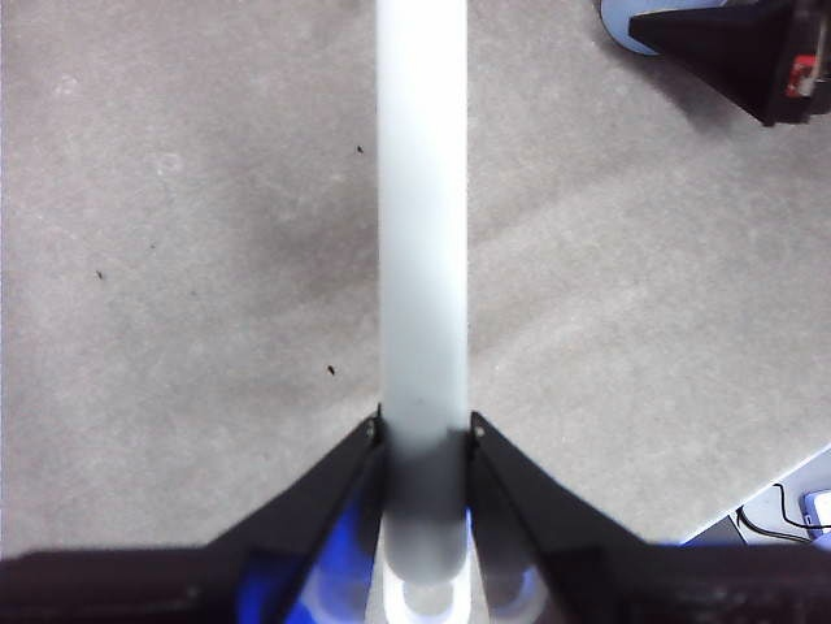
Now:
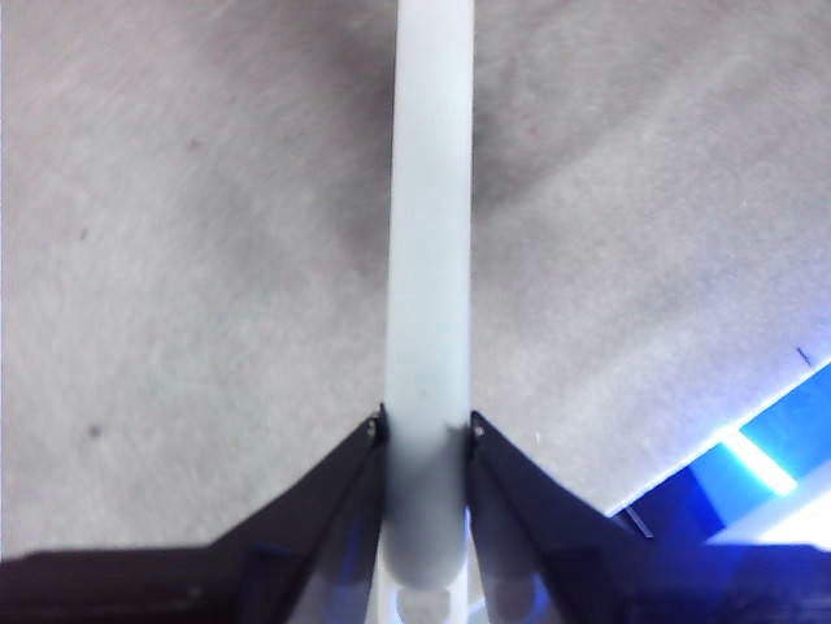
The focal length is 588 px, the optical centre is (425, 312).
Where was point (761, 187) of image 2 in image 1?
[575, 428]
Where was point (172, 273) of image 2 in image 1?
[31, 391]
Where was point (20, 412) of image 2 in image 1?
out of view
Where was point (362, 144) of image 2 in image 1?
[262, 315]
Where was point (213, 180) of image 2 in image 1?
[107, 311]
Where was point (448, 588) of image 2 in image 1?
moved
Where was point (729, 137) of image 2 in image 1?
[556, 383]
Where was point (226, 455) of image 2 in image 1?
hidden
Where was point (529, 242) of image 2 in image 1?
hidden
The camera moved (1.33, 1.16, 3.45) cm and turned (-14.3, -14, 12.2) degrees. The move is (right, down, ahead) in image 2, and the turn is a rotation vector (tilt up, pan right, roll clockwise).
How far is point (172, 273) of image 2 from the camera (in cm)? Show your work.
In image 1: (31, 391)
Lens distortion: small
Corrected for the turn = (31, 391) rotated by (14.3, 14, -12.2) degrees = (224, 300)
Shift in x = 224 - 172 = 52 px
Pixels from centre = 224 - 425 = -201 px
Depth = (focal length * move right - pixels from centre * move ahead) / shift = (588 * 1.33 - (-201) * 3.45) / 52 = (782.04 - (-693.45)) / 52 = 1475.49 / 52 = 28.4 cm
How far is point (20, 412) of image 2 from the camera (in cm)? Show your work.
In image 1: out of view, so can't triangulate
Estimated depth ~ 30.3 cm
